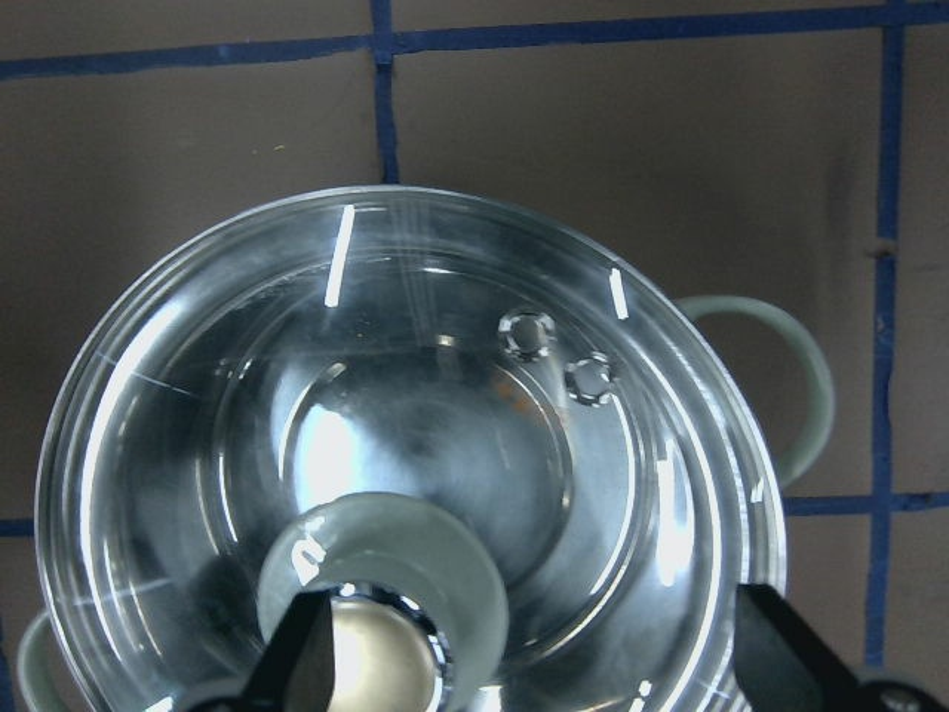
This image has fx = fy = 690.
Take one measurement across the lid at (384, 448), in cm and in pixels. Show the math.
Actual size: about 23.5 cm
Edge pixels: (45, 447), (766, 450)
Apparent size = sqrt((766 - 45)^2 + (450 - 447)^2) = 721 px
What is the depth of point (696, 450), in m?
0.228
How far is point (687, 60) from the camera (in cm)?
32.5
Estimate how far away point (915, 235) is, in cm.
33.2
